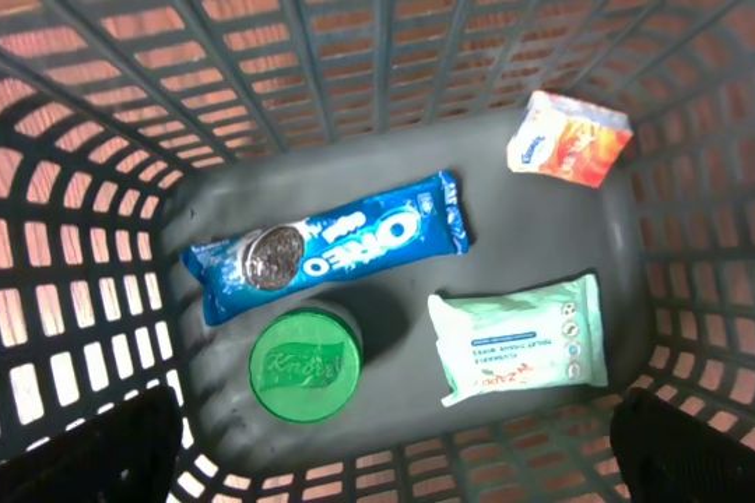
the blue Oreo pack at (326, 248) ahead of fingertips along the gripper's axis: 22.1cm
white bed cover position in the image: No white bed cover in this image
the pale green wipes packet from gripper fingertips: 25.7cm
fingers to the small orange-and-white carton forward along the approach axis: 25.8cm
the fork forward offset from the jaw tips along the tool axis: Can't see any fork
pixel of the round green-lidded tub: (304, 366)
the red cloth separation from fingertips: Red cloth not visible
